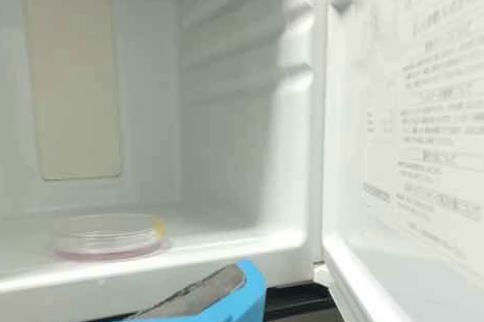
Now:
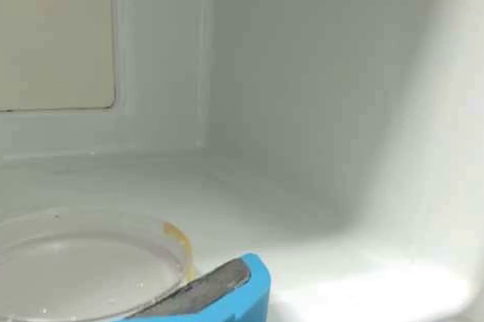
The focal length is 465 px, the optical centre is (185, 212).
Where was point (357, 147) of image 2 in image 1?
[254, 178]
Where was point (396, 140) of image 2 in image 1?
[268, 170]
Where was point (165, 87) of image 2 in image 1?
[152, 161]
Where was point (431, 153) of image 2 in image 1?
[280, 172]
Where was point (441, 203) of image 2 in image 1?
[287, 196]
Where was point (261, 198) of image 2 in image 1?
[211, 218]
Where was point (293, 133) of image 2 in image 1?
[226, 179]
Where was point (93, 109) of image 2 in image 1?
[107, 177]
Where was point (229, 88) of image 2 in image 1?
[192, 159]
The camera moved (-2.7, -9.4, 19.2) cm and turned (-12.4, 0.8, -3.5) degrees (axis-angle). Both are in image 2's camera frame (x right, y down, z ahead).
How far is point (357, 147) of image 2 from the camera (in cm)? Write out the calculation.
In image 1: (254, 178)
Lens distortion: small
Corrected for the turn = (254, 178) rotated by (12.4, -0.8, 3.5) degrees = (255, 78)
Shift in x = 255 - 357 = -102 px
Pixels from centre = 255 - 185 = 70 px
Depth = (focal length * move right - pixels from centre * move ahead) / shift = (465 * (-2.7) - 70 * 19.2) / (-102) = (-1255.5 - 1344) / (-102) = -2599.5 / (-102) = 25.5 cm
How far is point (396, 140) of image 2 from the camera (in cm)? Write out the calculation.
In image 1: (268, 170)
Lens distortion: small
Corrected for the turn = (268, 170) rotated by (12.4, -0.8, 3.5) degrees = (270, 70)
Shift in x = 270 - 396 = -126 px
Pixels from centre = 270 - 185 = 85 px
Depth = (focal length * move right - pixels from centre * move ahead) / shift = (465 * (-2.7) - 85 * 19.2) / (-126) = (-1255.5 - 1632) / (-126) = -2887.5 / (-126) = 22.9 cm
